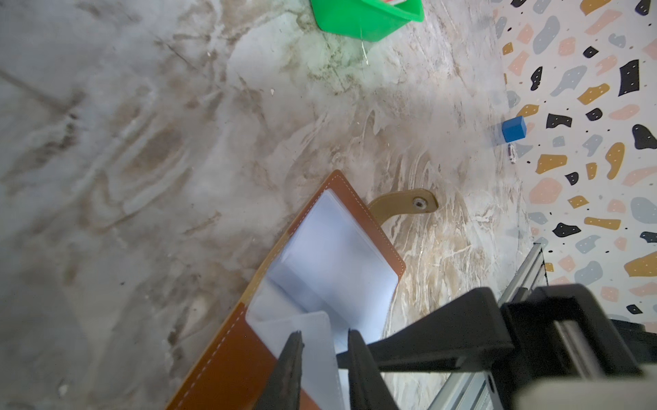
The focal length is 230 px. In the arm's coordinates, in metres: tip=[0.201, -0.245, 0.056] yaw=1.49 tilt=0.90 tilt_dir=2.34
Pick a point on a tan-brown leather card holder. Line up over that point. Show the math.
Tan-brown leather card holder: pixel (228, 363)
Spot straight below the gripper: (325, 343)
Offset right in the image: about -0.024 m
Offset up in the image: about -0.013 m
Image right, in the arm's axes = (cos(yaw), sin(yaw)) = (cos(1.49), sin(1.49)) = (0.081, 0.997)
Image up, in the arm's axes = (-sin(yaw), cos(yaw)) = (-0.997, 0.081)
Move = offset right * image right + offset up * image up = -0.024 * (0.081, 0.997) + (-0.013) * (-0.997, 0.081) = (0.011, -0.025) m
Goal = tip + move = (0.201, -0.245) + (0.011, -0.025) = (0.212, -0.270) m
Length of the move = sqrt(0.011^2 + (-0.025)^2) = 0.027 m
Lined up already (within 0.02 m)? 0.027 >= 0.02, so no
